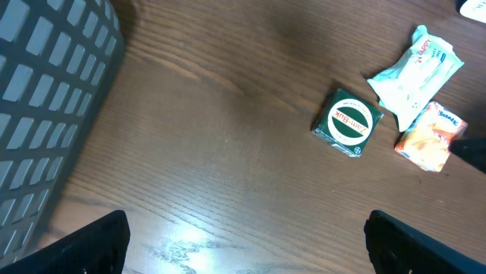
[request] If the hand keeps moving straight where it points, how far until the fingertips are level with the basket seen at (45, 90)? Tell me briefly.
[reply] Looks like 12.0 centimeters.
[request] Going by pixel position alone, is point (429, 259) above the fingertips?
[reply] No.
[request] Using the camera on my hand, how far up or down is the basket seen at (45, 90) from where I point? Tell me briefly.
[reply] 2.0 centimeters up relative to the gripper axis.
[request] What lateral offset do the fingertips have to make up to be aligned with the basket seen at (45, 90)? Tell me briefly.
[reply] Maybe 15.8 centimeters to the left.
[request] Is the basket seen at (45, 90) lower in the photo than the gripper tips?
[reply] No.
